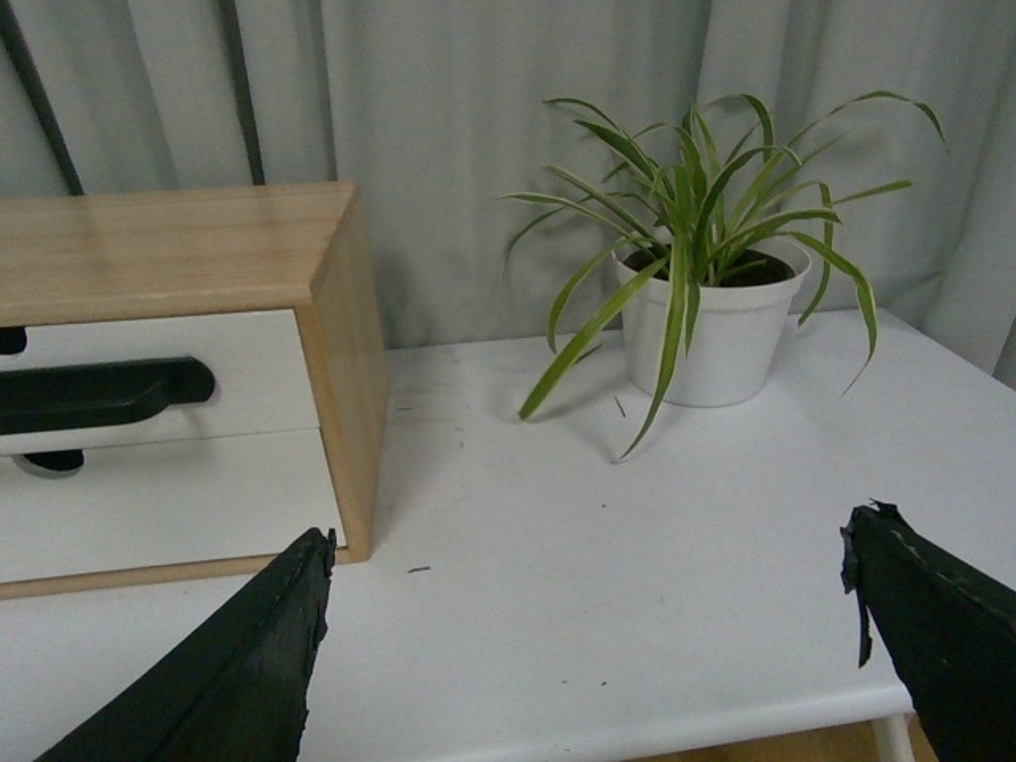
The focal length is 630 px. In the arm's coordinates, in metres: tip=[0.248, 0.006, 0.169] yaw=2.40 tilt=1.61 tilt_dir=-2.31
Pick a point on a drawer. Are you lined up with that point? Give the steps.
Drawer: pixel (240, 357)
Spot straight below the gripper: below the picture
Error right in the picture ≈ -0.161 m
Error up in the picture ≈ 0.241 m
Picture right, in the arm's axes = (cos(yaw), sin(yaw)) = (cos(2.40), sin(2.40)) = (-0.737, 0.675)
Picture up, in the arm's axes = (-sin(yaw), cos(yaw)) = (-0.675, -0.737)
Move = error right × picture right + error up × picture up = -0.161 × (-0.737, 0.675) + 0.241 × (-0.675, -0.737) = (-0.044, -0.286) m
New position = tip + move = (0.248, 0.006) + (-0.044, -0.286) = (0.204, -0.280) m
Distance to move = √((-0.044)² + (-0.286)²) = 0.289 m
Lined up (within 0.02 m)? 0.289 ≥ 0.02, so no
